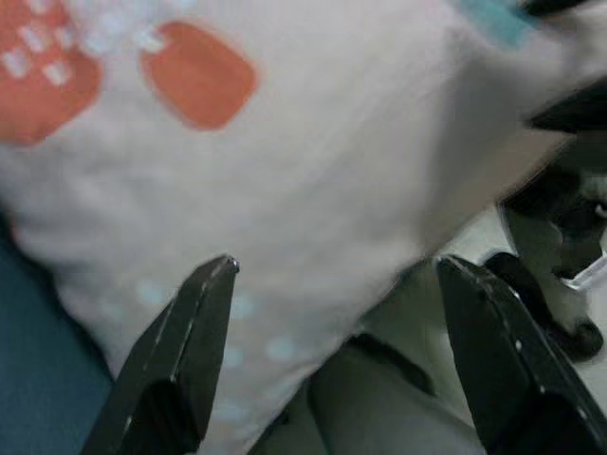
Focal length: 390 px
[request] What's the camera's distance to pixel x=411, y=76 (m)?
[reply] about 0.164 m
[request] Estimate the camera's range to pixel x=261, y=61. In m, please.
[reply] about 0.157 m
[request] What is the depth value of pixel x=509, y=294 (m)?
[reply] about 0.084 m
[request] I'd like the distance from the camera to pixel x=168, y=178. In m, please.
[reply] about 0.155 m
[request] Give me the range from the camera to pixel x=91, y=274. In m, please.
[reply] about 0.164 m
